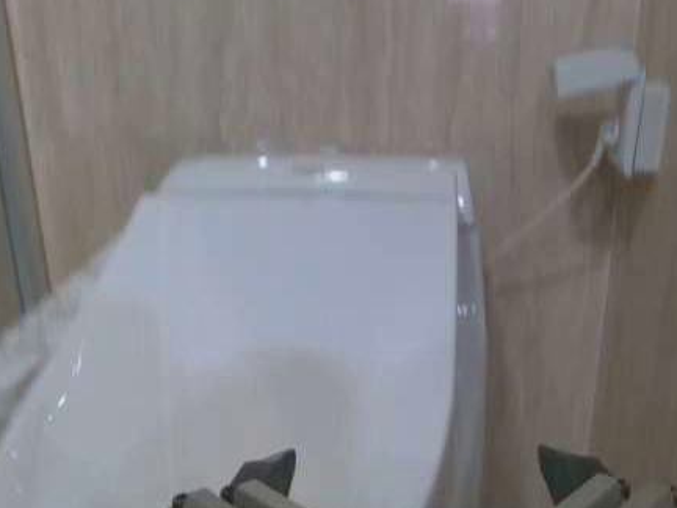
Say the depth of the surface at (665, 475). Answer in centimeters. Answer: Estimated at 64.7 centimeters.
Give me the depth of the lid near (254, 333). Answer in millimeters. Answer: Somewhere near 474 millimeters.
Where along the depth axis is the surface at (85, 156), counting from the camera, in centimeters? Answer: The surface at (85, 156) sits about 100.8 centimeters away.
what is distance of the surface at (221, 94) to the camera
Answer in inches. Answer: That's 37.0 inches.
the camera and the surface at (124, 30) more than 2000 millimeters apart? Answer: no
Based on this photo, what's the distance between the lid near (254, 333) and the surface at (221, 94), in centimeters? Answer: 55.0 centimeters or so.
